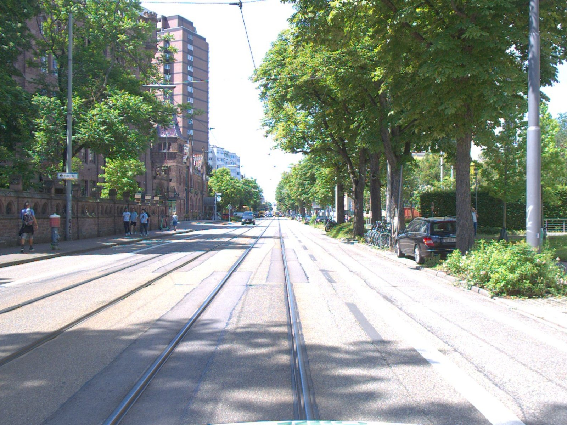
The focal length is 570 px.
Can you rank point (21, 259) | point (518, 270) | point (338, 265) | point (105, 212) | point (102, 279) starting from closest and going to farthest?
point (518, 270)
point (102, 279)
point (338, 265)
point (21, 259)
point (105, 212)

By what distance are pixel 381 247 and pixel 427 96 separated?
10.6 meters

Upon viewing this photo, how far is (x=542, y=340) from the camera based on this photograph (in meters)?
7.05

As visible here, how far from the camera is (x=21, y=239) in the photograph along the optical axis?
24008mm

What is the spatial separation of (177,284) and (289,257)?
829cm

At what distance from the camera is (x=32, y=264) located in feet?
60.8

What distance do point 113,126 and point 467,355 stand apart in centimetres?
3234

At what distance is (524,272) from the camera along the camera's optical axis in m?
10.5

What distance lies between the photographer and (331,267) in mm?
16187

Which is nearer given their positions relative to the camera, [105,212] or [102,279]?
[102,279]

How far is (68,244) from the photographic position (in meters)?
27.8

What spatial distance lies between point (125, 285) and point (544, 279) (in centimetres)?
852

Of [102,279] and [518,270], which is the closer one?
[518,270]

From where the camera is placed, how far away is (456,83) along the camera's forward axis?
14488mm

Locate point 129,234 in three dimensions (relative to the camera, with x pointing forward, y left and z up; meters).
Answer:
(38.93, 10.40, -1.43)

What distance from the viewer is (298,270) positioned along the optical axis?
15431mm

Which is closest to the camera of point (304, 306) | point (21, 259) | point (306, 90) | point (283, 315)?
point (283, 315)

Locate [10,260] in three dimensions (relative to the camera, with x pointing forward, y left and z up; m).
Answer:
(18.69, 8.85, -1.48)

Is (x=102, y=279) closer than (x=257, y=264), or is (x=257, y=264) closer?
(x=102, y=279)

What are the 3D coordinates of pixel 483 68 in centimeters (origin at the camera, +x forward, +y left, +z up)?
(1335, -469, 322)

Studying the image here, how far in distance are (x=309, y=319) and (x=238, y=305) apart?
1615 millimetres

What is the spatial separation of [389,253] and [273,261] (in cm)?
630

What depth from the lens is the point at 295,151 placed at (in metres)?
44.3
